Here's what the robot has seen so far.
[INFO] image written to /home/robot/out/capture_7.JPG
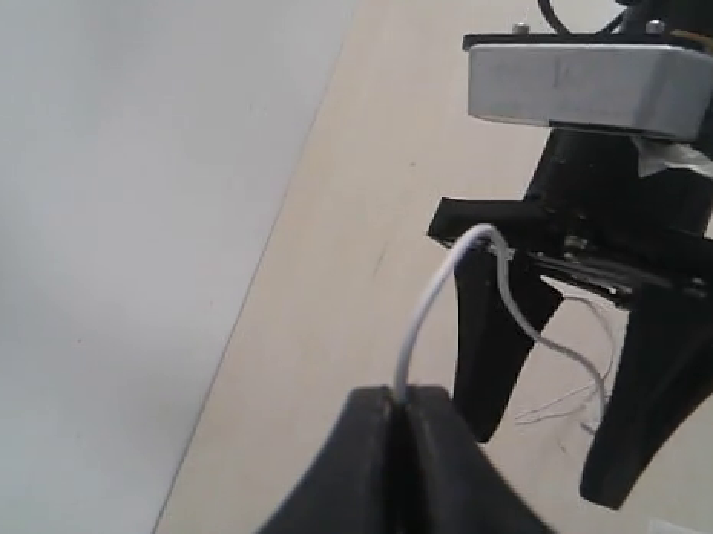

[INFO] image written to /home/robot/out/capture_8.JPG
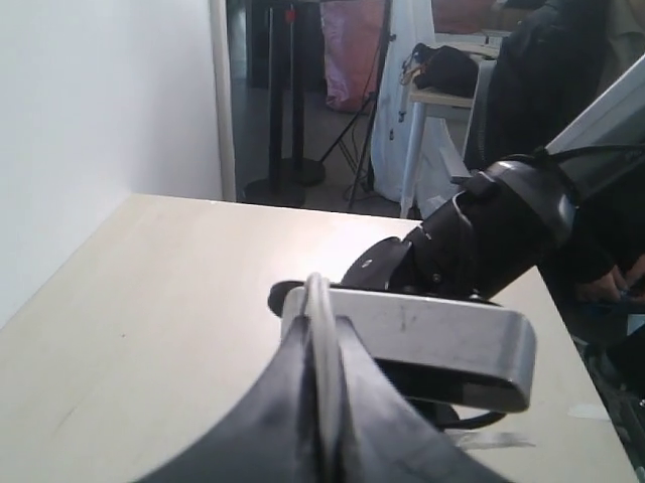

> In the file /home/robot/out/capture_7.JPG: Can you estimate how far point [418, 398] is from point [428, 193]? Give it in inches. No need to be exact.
25
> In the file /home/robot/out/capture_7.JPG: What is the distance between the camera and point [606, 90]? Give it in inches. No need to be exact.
9
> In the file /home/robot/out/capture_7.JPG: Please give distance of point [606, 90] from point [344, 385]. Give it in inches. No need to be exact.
19
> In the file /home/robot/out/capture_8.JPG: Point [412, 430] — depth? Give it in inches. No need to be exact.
3
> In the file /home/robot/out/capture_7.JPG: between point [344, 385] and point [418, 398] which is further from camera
point [344, 385]
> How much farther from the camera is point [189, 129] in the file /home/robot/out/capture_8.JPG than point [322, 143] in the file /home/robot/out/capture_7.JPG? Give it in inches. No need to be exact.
13
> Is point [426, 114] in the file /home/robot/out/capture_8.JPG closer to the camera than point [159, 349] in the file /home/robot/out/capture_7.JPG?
No
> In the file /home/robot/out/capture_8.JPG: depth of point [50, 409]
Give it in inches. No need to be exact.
20
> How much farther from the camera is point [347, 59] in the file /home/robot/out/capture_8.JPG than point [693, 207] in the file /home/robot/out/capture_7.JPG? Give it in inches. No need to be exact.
121
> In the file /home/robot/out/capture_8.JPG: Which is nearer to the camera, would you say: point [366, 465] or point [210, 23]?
point [366, 465]
